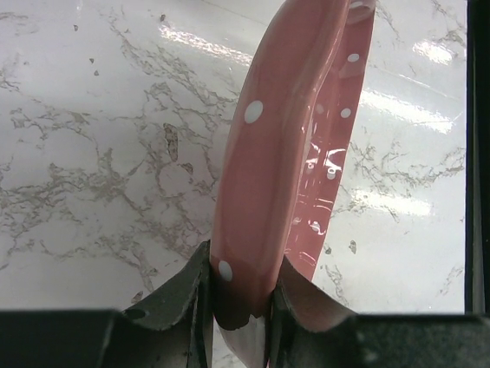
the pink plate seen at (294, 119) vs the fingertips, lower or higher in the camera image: higher
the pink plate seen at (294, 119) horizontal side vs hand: right
